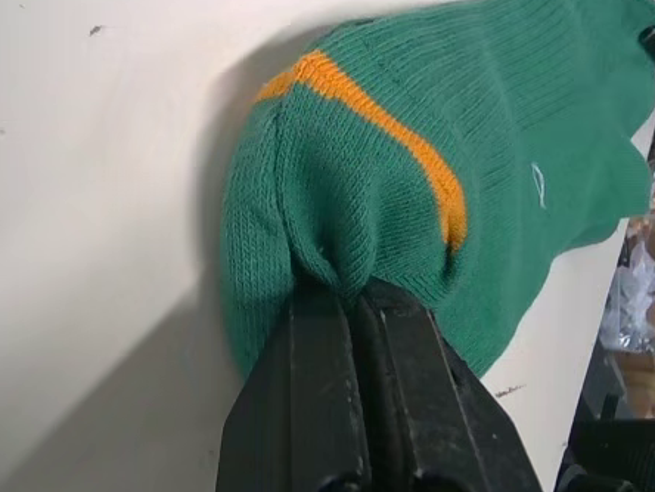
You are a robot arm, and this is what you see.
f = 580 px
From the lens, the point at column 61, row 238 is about 0.07 m away.
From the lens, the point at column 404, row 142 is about 0.10 m away.
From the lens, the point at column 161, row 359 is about 0.08 m away.
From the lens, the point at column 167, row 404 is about 0.08 m away.
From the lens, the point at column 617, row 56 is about 0.21 m away.
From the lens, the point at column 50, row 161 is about 0.07 m away.
